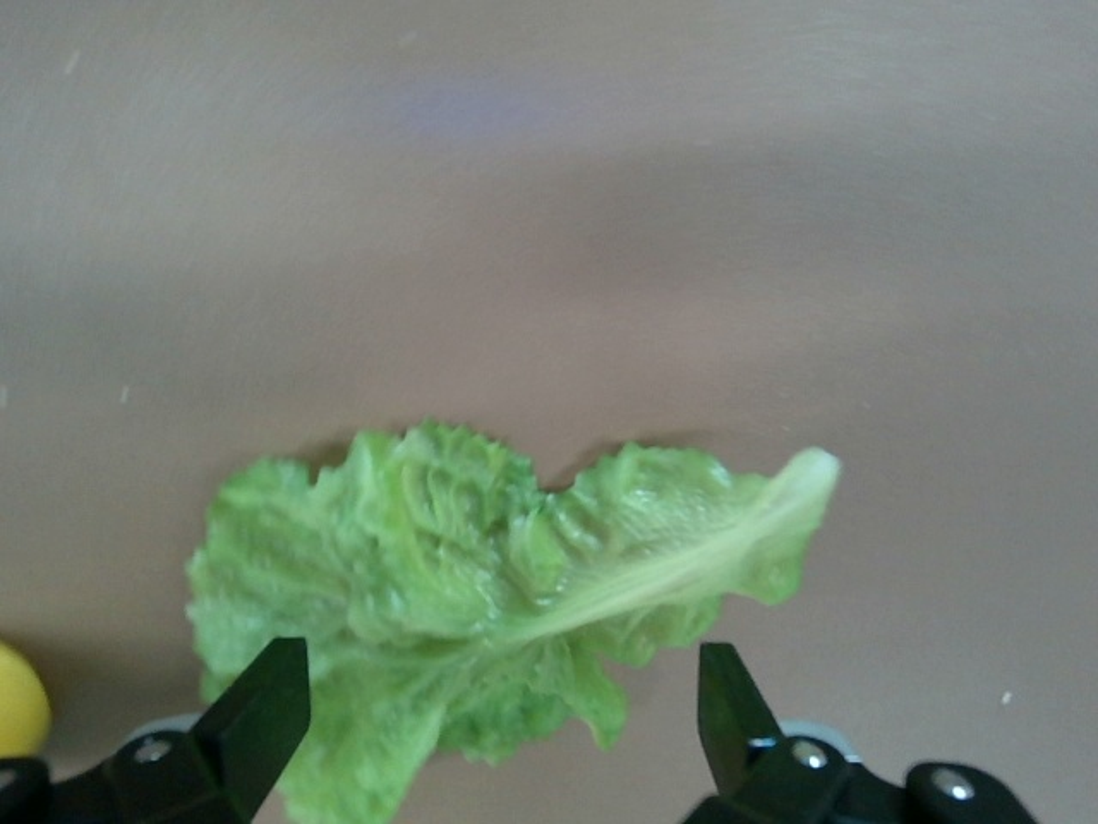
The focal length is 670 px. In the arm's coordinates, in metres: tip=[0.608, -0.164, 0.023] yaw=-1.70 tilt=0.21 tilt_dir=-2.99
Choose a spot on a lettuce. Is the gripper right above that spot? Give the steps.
Lettuce: pixel (464, 596)
Spot straight below the gripper: (509, 645)
Error right in the picture ≈ -0.011 m
Error up in the picture ≈ 0.012 m
Picture right, in the arm's axes = (cos(yaw), sin(yaw)) = (cos(-1.70), sin(-1.70)) = (-0.129, -0.992)
Picture up, in the arm's axes = (-sin(yaw), cos(yaw)) = (0.992, -0.129)
Move = error right × picture right + error up × picture up = -0.011 × (-0.129, -0.992) + 0.012 × (0.992, -0.129) = (0.013, 0.009) m
Target = tip + move = (0.608, -0.164) + (0.013, 0.009) = (0.621, -0.155) m
Distance to move = √(0.013² + 0.009²) = 0.016 m
Lined up (within 0.02 m)? 0.016 < 0.02, so yes
